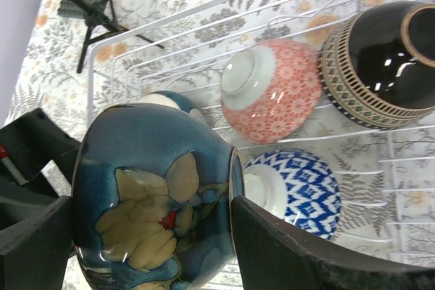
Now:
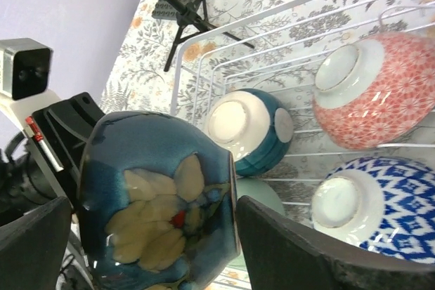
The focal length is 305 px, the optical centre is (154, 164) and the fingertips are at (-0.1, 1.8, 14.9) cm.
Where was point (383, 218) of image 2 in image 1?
[287, 207]
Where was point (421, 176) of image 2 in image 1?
[312, 165]
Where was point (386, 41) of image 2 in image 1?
[275, 47]
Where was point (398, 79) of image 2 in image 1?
[287, 83]
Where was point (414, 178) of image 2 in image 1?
[307, 168]
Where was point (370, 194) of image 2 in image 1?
[275, 187]
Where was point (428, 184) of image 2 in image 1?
[317, 172]
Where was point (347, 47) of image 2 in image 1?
[245, 53]
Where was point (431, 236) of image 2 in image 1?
[323, 217]
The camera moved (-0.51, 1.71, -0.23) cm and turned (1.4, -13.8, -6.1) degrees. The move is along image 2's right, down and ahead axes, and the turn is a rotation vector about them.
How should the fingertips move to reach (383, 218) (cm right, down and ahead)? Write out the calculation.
In image 1: (287, 207)
Lens distortion: small
Without the rotation = (287, 207) rotated by (-1.4, 13.8, 6.1) degrees = (381, 242)
Disparity in y = 242 − 218 = 24 px
Pixels from centre = 242 − 164 = 78 px
Depth = (focal length × move down − pixels from centre × move ahead) / disparity = (305 × 1.71 − 78 × (-0.23)) / 24 = (521.55 − (-17.94)) / 24 = 539.49 / 24 = 22.5 cm
Right of the camera ≈ 17.1 cm
Down from the camera ≈ 4.0 cm
Offset = (right, down, depth) − fingertips = (17.1, 4.0, 22.5) − (-0.1, 1.8, 14.9) = (17.2, 2.2, 7.6) cm
Would closing now pinch that exact spot? no
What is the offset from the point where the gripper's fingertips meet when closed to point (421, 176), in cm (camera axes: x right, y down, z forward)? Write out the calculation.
In image 1: (312, 165)
Lens distortion: small
Without the rotation = (312, 165) rotated by (-1.4, 13.8, 6.1) degrees = (419, 198)
Disparity in y = 198 − 176 = 22 px
Pixels from centre = 198 − 164 = 34 px
Depth = (focal length × move down − pixels from centre × move ahead) / disparity = (305 × 1.71 − 34 × (-0.23)) / 22 = (521.55 − (-7.82)) / 22 = 529.37 / 22 = 24.1 cm
Right of the camera ≈ 21.4 cm
Down from the camera ≈ 0.9 cm
Offset = (right, down, depth) − fingertips = (21.4, 0.9, 24.1) − (-0.1, 1.8, 14.9) = (21.5, -0.9, 9.2) cm
Would closing now pinch that exact spot? no
